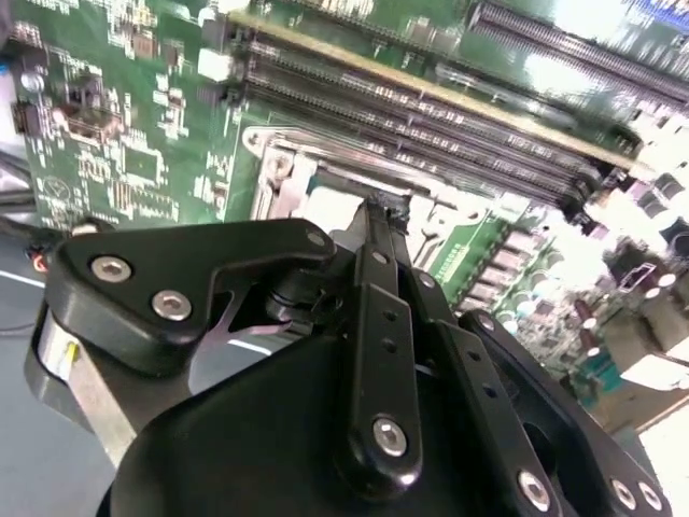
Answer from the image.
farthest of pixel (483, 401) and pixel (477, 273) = pixel (477, 273)
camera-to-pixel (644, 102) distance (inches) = 5.6
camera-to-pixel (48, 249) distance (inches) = 8.0
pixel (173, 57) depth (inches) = 6.0
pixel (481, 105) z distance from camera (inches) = 4.7
